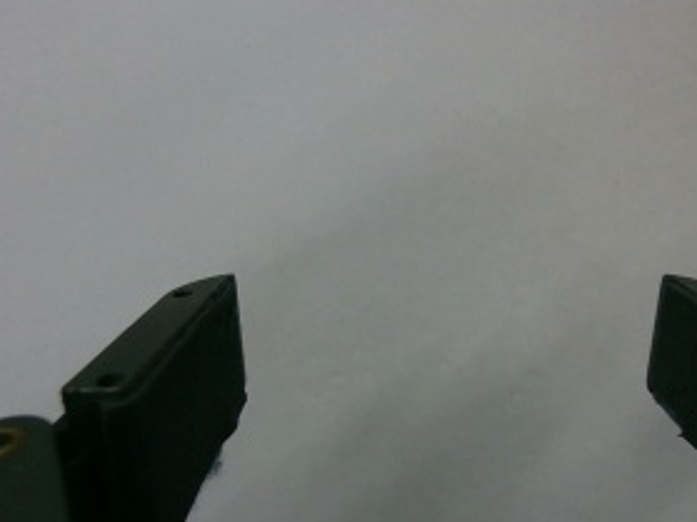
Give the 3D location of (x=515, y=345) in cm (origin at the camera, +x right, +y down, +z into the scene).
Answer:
(4.2, 2.1, 13.2)

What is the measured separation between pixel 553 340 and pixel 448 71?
0.100m

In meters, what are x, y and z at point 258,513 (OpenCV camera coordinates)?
(-0.021, 0.060, 0.130)

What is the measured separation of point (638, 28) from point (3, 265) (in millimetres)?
221

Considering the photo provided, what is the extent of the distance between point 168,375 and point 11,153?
6.82 inches

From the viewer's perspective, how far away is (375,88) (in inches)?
7.28

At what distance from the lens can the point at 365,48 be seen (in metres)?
0.195

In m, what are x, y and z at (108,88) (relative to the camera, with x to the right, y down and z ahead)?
(-0.089, -0.065, 0.213)

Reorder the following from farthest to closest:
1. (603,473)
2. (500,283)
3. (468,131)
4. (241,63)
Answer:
(241,63) > (468,131) > (500,283) > (603,473)

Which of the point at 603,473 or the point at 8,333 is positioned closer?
the point at 603,473

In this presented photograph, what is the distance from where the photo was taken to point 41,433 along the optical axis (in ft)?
0.220

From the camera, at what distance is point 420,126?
17.3 centimetres

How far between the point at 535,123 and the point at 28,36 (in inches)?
8.28

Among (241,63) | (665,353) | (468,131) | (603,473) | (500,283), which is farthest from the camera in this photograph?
(241,63)

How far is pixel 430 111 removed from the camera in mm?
175

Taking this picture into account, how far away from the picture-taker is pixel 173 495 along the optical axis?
0.245 feet

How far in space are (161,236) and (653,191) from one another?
0.481 ft

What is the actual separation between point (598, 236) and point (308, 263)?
81 mm

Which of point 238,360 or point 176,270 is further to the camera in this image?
point 176,270

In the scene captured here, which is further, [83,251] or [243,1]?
[243,1]

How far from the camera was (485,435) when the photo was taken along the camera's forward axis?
12.4 cm

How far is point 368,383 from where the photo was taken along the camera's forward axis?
0.137 metres

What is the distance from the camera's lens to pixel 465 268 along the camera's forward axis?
0.146 meters
